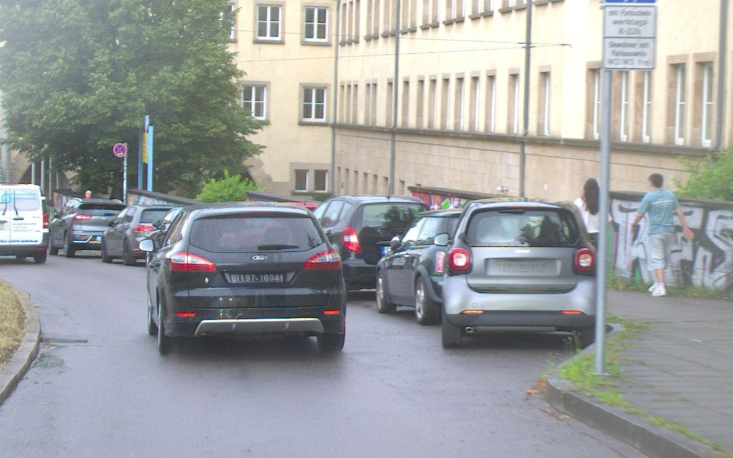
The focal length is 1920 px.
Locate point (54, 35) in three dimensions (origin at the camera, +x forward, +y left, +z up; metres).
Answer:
(66.95, 10.84, 6.68)

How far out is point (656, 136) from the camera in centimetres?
4426

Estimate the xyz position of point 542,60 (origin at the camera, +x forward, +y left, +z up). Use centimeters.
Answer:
(5630, -517, 492)

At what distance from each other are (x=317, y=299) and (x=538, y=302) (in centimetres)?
271

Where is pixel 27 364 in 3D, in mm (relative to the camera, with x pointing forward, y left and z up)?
(16510, 2902, -1155)

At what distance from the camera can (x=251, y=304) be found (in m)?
17.5

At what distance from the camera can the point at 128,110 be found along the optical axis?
2568 inches

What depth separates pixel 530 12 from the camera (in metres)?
57.9

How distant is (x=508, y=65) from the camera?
60.8 metres

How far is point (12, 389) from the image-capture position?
14315mm

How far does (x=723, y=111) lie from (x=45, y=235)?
15.5 meters

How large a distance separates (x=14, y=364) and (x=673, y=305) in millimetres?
10175

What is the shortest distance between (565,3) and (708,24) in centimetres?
1222

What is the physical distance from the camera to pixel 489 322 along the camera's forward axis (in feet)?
63.2

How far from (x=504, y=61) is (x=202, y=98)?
11534 millimetres

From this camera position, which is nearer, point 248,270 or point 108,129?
point 248,270

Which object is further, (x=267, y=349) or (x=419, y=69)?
(x=419, y=69)

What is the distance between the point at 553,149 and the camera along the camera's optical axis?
54511 millimetres

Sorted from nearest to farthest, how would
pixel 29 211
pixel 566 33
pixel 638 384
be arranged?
pixel 638 384 < pixel 29 211 < pixel 566 33

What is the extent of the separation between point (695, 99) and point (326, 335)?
26179 mm

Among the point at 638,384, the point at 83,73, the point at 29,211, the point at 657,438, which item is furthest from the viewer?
the point at 83,73

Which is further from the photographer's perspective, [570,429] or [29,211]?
[29,211]

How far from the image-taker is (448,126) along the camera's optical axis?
228 ft
